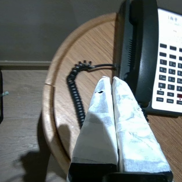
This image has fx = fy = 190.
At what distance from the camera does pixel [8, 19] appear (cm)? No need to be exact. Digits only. 49
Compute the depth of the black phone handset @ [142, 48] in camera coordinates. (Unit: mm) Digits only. 313
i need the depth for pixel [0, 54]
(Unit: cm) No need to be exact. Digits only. 69
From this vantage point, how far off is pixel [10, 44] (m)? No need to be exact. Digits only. 0.62
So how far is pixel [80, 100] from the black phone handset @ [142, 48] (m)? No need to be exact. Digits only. 0.14
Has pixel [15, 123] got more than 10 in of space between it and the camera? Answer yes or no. Yes
